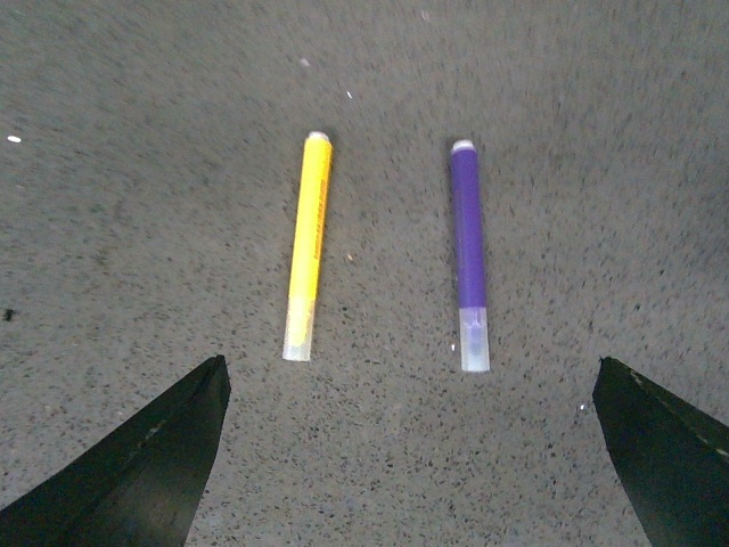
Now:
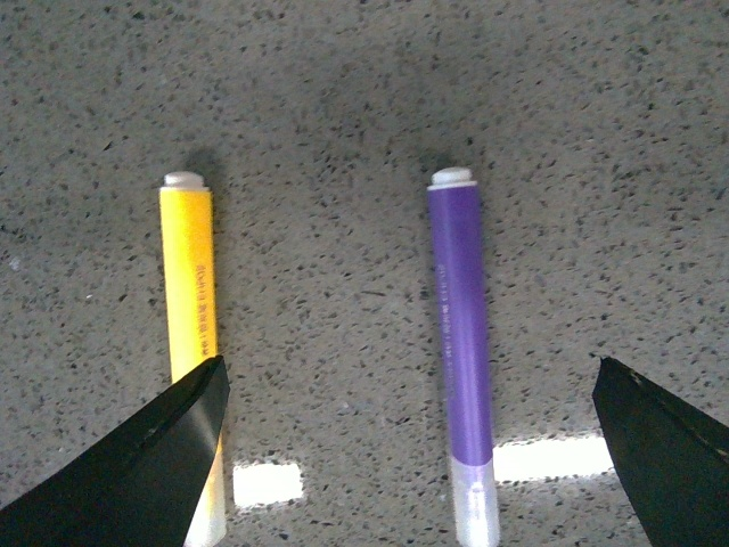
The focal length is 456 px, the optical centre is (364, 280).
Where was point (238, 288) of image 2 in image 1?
[338, 203]
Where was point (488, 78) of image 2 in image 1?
[483, 104]
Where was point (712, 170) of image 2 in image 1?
[600, 157]
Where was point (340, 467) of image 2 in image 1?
[388, 321]
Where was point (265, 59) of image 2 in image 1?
[368, 87]
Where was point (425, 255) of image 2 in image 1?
[446, 192]
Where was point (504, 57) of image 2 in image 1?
[491, 95]
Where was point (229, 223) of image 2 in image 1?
[337, 167]
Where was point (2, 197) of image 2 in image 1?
[207, 144]
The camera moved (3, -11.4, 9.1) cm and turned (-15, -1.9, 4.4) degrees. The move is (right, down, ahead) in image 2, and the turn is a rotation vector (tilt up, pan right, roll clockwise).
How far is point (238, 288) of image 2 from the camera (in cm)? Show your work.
Same point in image 1: (338, 203)
Lens distortion: small
Without the rotation = (338, 203) rotated by (15, 1.9, -4.4) degrees = (341, 74)
Parallax in y = 74 − 288 = -214 px
Pixels from centre = 74 − 280 = -206 px
Depth = (focal length × move down − pixels from centre × move ahead) ÷ parallax = (456 × (-11.4) − (-206) × 9.1) ÷ (-214) = (-5198.4 − (-1874.6)) ÷ (-214) = -3323.8 ÷ (-214) = 15.5 cm
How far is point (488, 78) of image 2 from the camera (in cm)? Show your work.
Same point in image 1: (483, 104)
Lens distortion: small
Without the rotation = (483, 104) rotated by (15, 1.9, -4.4) degrees = (498, -67)
Parallax in y = -67 − 78 = -145 px
Pixels from centre = -67 − 280 = -347 px
Depth = (focal length × move down − pixels from centre × move ahead) ÷ parallax = (456 × (-11.4) − (-347) × 9.1) ÷ (-145) = (-5198.4 − (-3157.7)) ÷ (-145) = -2040.7 ÷ (-145) = 14.1 cm
